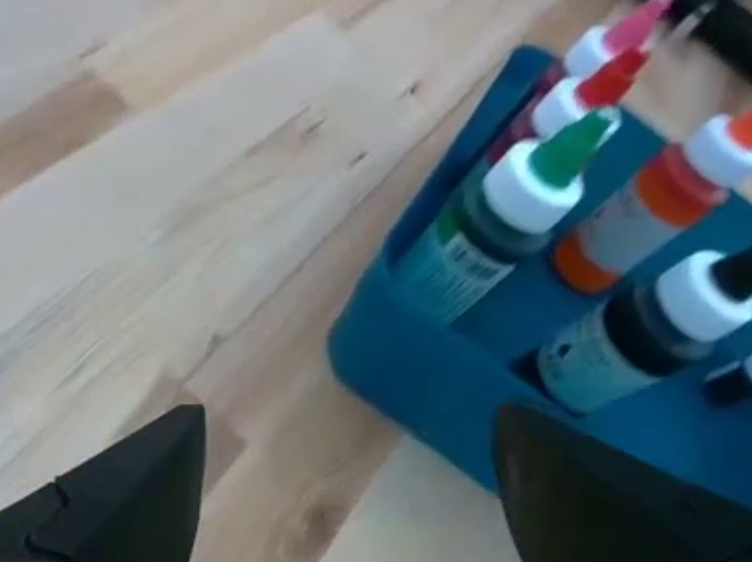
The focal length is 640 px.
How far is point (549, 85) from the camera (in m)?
0.28
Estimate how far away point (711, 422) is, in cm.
32.7
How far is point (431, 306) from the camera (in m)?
0.24
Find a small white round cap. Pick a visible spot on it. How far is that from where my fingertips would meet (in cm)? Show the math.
Where the fingertips would meet: at (356, 435), depth ≈ 11.0 cm
Small white round cap: at (723, 160), depth ≈ 25.5 cm
Forward = object depth - fingertip depth = 25.5 - 11.0 = 14.5 cm
Right of the fingertips ≈ 16.2 cm
Down from the fingertips ≈ -8.5 cm
Straight-line distance = sqrt(forward^2 + right^2 + down^2) = sqrt(14.5^2 + 16.2^2 + (-8.5)^2) = 23.3 cm
